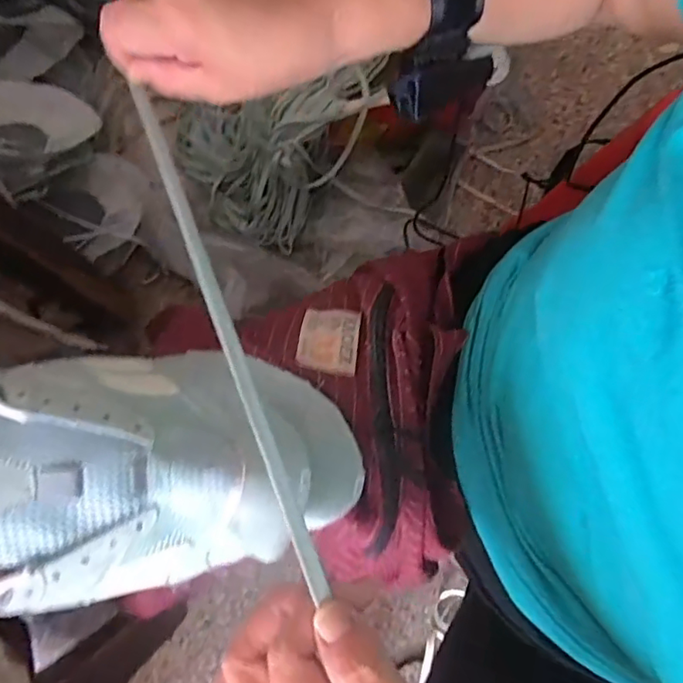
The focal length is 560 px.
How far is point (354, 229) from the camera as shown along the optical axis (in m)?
0.79

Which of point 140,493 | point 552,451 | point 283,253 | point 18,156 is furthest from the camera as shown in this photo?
point 283,253

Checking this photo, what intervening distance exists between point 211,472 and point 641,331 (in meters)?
0.21

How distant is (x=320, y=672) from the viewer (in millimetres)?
219

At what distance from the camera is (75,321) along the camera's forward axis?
0.68 metres

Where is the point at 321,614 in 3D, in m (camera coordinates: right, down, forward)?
(-0.008, 0.110, 0.225)

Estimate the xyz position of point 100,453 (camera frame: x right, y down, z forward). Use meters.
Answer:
(-0.130, 0.061, 0.301)

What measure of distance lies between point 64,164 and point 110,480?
50.5cm

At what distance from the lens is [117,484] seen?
0.993 ft

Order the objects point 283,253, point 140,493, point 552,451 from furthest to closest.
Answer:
point 283,253 → point 140,493 → point 552,451

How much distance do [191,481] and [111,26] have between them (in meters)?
0.25

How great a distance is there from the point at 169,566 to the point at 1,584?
0.09 metres

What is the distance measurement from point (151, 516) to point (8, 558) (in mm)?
74

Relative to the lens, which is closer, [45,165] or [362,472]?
[362,472]

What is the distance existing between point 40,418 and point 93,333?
1.390 feet

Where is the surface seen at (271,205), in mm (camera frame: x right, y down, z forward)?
(-97, -188, 772)

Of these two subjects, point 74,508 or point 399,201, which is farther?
point 399,201

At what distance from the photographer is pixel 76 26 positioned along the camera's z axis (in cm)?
72.3

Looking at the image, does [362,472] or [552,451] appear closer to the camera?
[552,451]

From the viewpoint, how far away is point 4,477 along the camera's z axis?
0.961 ft

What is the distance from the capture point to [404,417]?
34.2 cm

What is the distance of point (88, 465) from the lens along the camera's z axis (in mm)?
299

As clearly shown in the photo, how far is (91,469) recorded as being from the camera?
29.9 cm
